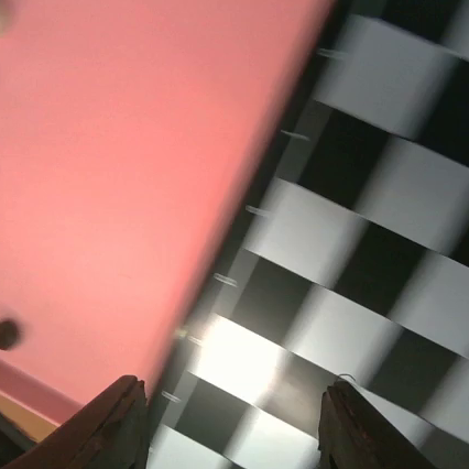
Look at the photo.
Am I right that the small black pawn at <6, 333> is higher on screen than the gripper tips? Yep
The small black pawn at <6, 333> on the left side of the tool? Yep
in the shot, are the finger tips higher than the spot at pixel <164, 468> Yep
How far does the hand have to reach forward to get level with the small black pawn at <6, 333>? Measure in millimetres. 108 millimetres
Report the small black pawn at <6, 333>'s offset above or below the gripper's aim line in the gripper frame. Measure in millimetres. 63 millimetres down
